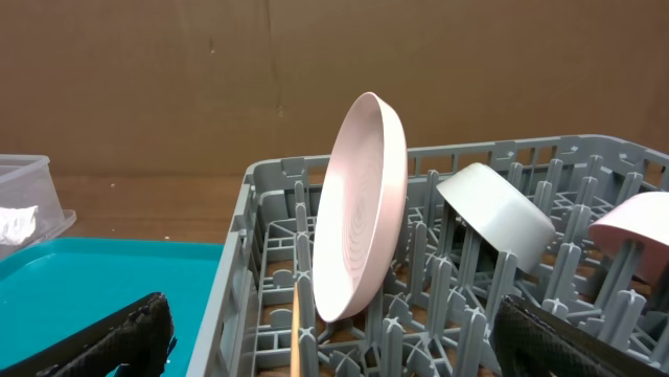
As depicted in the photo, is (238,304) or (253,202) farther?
(253,202)

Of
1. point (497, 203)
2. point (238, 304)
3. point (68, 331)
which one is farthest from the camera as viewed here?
point (68, 331)

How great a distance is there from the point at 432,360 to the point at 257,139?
0.47m

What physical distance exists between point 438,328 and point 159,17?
1.947 ft

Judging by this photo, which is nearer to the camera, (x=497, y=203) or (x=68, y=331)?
(x=497, y=203)

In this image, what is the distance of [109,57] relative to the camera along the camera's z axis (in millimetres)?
573

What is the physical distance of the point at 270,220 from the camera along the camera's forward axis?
441mm

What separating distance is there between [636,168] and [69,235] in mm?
760

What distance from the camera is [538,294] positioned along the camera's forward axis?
12.67 inches

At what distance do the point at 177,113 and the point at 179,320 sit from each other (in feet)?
1.33

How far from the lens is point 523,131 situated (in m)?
0.58

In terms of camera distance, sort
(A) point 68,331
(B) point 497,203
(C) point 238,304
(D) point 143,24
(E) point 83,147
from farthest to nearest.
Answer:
(E) point 83,147 → (D) point 143,24 → (A) point 68,331 → (B) point 497,203 → (C) point 238,304

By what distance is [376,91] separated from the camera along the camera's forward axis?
56.7 centimetres

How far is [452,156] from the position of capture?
45.8cm

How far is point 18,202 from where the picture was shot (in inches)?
17.00

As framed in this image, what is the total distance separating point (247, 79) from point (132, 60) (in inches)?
7.86

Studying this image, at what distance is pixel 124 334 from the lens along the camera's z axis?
0.07 meters

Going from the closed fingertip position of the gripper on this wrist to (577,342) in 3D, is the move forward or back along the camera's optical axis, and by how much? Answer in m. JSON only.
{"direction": "back", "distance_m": 0.029}

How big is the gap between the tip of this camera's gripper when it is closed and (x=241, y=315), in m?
0.18

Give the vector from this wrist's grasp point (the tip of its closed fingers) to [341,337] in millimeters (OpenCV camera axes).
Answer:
(9, 95, 197)

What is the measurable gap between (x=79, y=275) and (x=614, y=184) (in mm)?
670

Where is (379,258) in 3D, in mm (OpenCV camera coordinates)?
(28, 41, 198)

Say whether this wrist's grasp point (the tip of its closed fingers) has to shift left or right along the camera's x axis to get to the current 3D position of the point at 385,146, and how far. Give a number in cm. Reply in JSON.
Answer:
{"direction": "right", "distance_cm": 3.3}

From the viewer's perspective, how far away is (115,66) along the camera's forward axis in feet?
1.90

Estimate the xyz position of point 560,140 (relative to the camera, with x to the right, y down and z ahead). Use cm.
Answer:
(31.2, -6.3, 45.7)

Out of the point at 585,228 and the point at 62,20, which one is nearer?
the point at 585,228

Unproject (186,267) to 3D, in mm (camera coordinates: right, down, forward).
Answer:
(-171, 95, 399)
